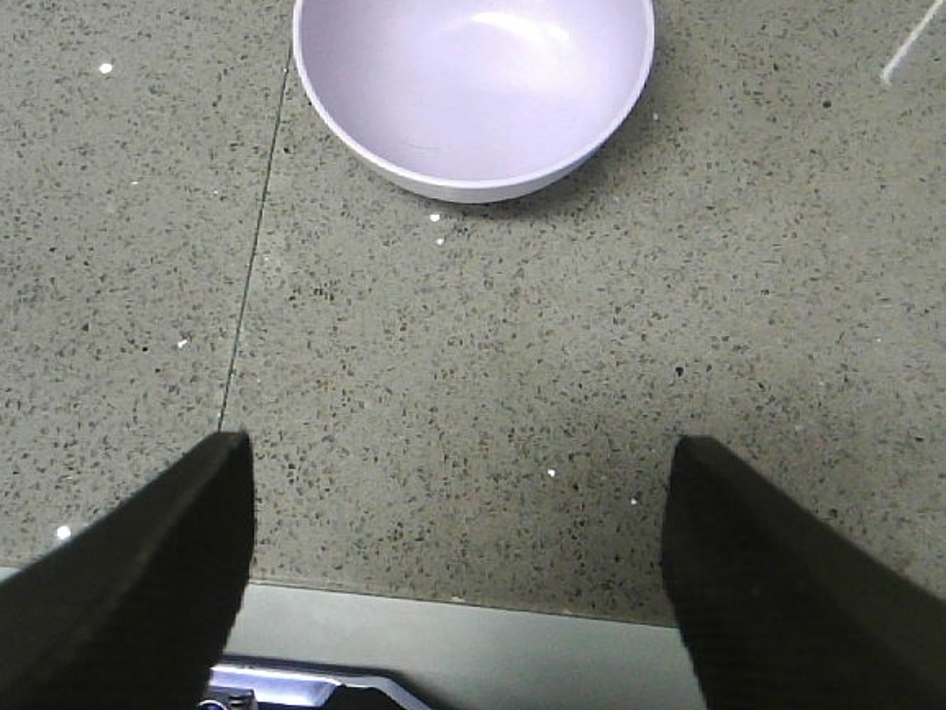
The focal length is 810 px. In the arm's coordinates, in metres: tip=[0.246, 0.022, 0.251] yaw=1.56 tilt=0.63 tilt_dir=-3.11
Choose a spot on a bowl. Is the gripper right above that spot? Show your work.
Bowl: at (473, 54)
Going straight down, the gripper lands at: (470, 504)
Error right in the picture ~ -0.001 m
Error up in the picture ~ 0.188 m
Picture right, in the arm's axes = (cos(yaw), sin(yaw)) = (cos(1.56), sin(1.56)) = (0.011, 1.000)
Picture up, in the arm's axes = (-sin(yaw), cos(yaw)) = (-1.000, 0.011)
Move = error right * picture right + error up * picture up = -0.001 * (0.011, 1.000) + 0.188 * (-1.000, 0.011) = (-0.188, 0.001) m
New position = tip + move = (0.246, 0.022) + (-0.188, 0.001) = (0.058, 0.023) m
Length of the move = sqrt((-0.188)**2 + 0.001**2) = 0.188 m
Lined up (within 0.02 m)? 0.188 >= 0.02, so no
